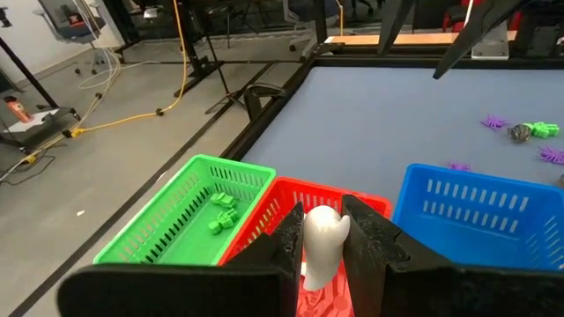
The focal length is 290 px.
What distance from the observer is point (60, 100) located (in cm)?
310.3

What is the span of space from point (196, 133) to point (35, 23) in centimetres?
307.7

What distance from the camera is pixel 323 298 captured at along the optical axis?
24.1cm

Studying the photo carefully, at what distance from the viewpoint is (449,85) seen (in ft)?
1.46

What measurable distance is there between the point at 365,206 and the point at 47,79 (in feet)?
15.86

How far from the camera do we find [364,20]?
3185 millimetres

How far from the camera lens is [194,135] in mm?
2066

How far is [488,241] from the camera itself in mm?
251

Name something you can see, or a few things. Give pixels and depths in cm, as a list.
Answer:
- white ghost trinket (323,231): 9.1 cm

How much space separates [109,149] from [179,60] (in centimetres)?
161.9

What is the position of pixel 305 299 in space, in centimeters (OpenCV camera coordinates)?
(1.8, 11.8, 24.3)

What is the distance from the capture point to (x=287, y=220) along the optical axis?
3.24 inches

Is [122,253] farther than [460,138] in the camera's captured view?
No

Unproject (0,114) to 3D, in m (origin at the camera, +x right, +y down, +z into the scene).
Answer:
(-2.774, -0.455, 2.764)

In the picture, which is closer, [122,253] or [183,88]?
[122,253]

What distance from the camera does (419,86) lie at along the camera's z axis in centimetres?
46.1

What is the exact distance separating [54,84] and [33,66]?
0.30m

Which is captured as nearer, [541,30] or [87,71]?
[541,30]
